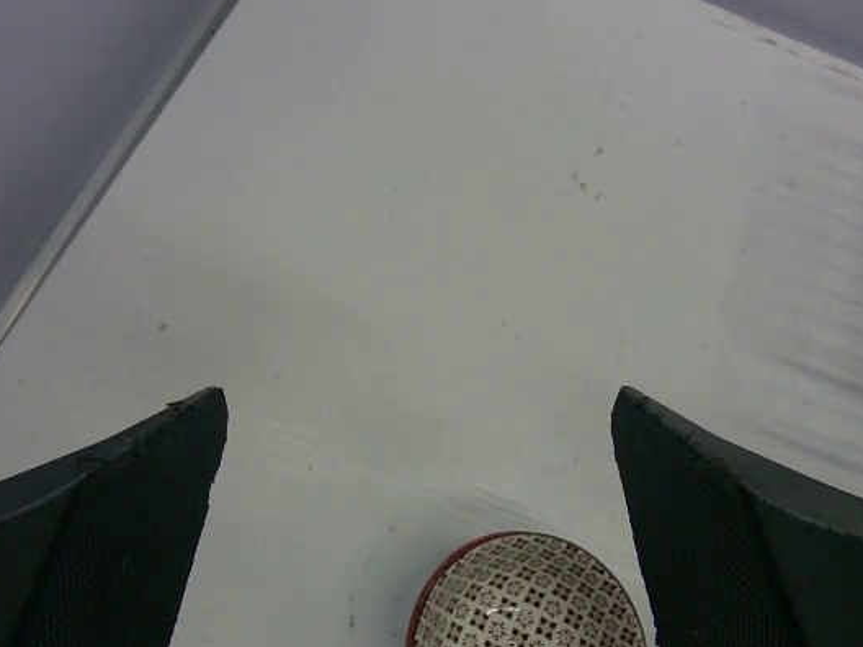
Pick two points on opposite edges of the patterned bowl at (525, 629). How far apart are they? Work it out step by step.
True size ≈ 11.4 cm
Edges: (411, 625), (639, 625)
Size in the image = 639 - 411 = 228 px
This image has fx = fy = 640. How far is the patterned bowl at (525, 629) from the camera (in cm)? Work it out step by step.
Distance from the camera = focal length · true size / size in the image = 640 · 11.4 / 228 = 32.0 cm
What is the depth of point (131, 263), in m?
0.42
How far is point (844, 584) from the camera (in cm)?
6.3
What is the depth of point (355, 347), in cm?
41.9
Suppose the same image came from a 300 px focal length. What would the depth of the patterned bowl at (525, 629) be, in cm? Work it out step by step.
Distance from the camera = focal length · true size / size in the image = 300 · 11.4 / 228 = 15.0 cm
